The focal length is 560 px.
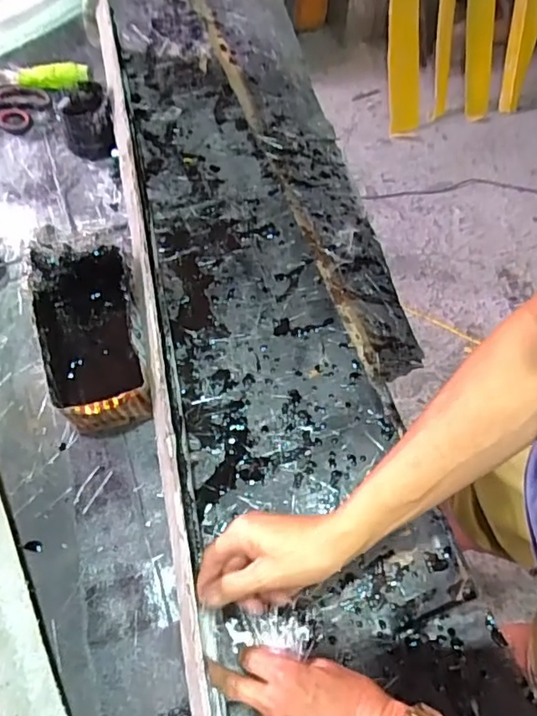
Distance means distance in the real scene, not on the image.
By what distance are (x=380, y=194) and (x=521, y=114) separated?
0.745 meters

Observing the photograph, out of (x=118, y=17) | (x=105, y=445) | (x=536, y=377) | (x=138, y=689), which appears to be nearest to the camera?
(x=536, y=377)

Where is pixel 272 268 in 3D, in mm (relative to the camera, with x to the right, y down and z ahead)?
(5, -115, 717)

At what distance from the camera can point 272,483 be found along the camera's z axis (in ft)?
1.986

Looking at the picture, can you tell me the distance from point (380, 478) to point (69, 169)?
0.623 m

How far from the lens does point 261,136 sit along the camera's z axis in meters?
0.822

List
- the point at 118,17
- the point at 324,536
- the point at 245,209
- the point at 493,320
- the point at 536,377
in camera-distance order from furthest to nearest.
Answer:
the point at 493,320 → the point at 118,17 → the point at 245,209 → the point at 324,536 → the point at 536,377

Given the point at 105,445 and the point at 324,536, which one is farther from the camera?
the point at 105,445

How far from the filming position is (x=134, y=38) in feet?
2.959

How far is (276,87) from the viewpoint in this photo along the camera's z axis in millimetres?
886

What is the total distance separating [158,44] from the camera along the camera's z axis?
2.947ft

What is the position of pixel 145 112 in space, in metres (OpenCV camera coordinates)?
(-0.183, -0.366, 0.830)

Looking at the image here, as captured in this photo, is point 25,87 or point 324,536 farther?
point 25,87

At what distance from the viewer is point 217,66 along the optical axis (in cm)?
86.5

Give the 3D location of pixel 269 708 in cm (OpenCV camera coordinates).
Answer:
(0.1, 25.4, 40.4)

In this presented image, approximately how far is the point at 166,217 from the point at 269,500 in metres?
0.396

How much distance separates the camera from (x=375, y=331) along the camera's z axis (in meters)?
0.694

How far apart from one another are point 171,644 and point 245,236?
19.10 inches

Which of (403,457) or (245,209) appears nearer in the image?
(403,457)

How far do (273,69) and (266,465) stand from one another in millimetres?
657

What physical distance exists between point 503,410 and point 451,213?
1541mm

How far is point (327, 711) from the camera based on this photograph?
0.397m

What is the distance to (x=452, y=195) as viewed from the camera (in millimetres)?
1823
